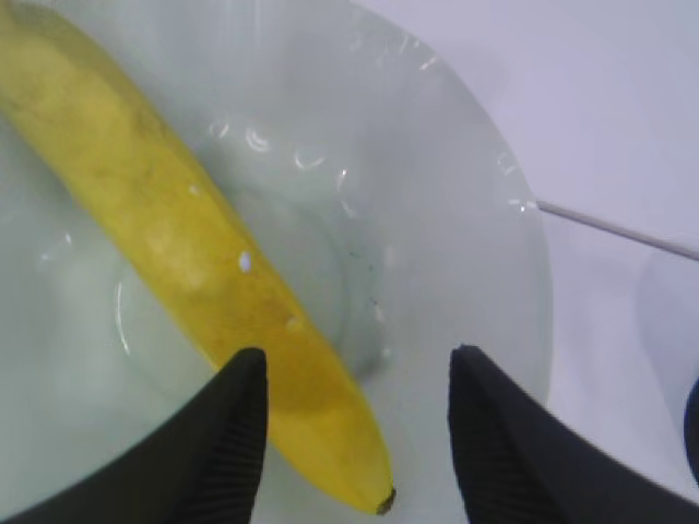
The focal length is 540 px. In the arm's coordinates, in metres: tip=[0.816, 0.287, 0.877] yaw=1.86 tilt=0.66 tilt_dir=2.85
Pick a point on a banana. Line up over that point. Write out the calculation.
Banana: at (69, 98)
Where the gripper would land: (289, 369)
Offset right in the image ≈ -0.067 m
Offset up in the image ≈ 0.072 m
Image right, in the arm's axes = (cos(yaw), sin(yaw)) = (cos(1.86), sin(1.86)) = (-0.285, 0.958)
Image up, in the arm's axes = (-sin(yaw), cos(yaw)) = (-0.958, -0.285)
Move = offset right × image right + offset up × image up = -0.067 × (-0.285, 0.958) + 0.072 × (-0.958, -0.285) = (-0.050, -0.085) m
New position = tip + move = (0.816, 0.287) + (-0.050, -0.085) = (0.766, 0.202) m
Distance to move = √((-0.050)² + (-0.085)²) = 0.099 m
Already lined up (within 0.02 m)? 0.099 ≥ 0.02, so no
